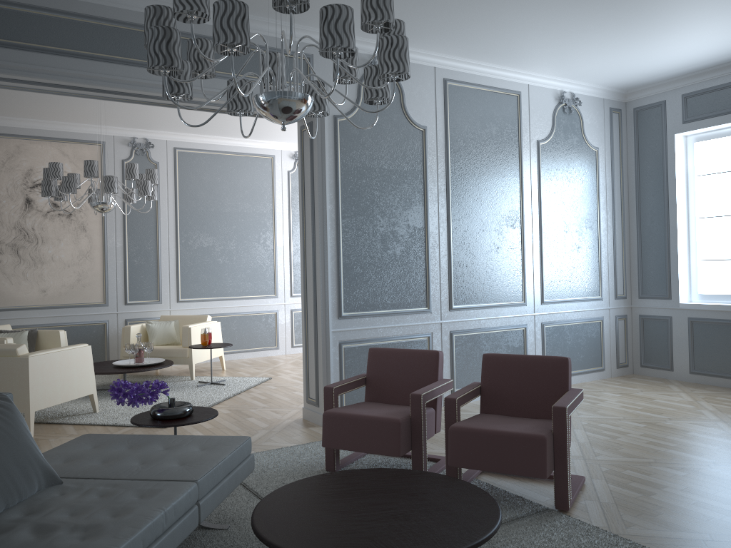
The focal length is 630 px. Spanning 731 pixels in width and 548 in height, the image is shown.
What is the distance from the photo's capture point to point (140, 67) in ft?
12.4

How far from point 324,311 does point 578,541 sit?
2.37m

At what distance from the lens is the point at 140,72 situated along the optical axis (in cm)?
378

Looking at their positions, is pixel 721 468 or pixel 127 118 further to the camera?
pixel 127 118

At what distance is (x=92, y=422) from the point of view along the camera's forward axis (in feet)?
15.2

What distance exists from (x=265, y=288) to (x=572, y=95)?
4322 millimetres

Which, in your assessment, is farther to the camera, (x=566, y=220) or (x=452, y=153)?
(x=566, y=220)

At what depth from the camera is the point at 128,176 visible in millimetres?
5498

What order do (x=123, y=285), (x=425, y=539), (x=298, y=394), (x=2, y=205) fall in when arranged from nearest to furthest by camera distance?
1. (x=425, y=539)
2. (x=298, y=394)
3. (x=2, y=205)
4. (x=123, y=285)

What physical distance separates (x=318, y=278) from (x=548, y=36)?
95.1 inches

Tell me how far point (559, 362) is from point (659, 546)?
95 cm

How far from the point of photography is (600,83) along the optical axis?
581cm

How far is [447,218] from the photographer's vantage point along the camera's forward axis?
5.00m

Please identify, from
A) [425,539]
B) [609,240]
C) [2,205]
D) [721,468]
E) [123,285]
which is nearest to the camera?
[425,539]

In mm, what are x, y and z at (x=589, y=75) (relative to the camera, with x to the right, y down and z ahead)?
(1966, -1650, 5561)

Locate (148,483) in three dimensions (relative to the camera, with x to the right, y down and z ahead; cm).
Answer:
(-75, 76, 218)

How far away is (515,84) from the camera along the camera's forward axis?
5.42 m

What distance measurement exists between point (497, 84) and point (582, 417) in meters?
2.76

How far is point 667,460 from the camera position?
11.4ft

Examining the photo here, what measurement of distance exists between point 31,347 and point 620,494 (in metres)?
5.47

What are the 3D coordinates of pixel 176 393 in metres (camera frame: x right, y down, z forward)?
(-1.69, 1.17, 5.68)

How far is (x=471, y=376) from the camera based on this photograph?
5095mm

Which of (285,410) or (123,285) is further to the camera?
(123,285)
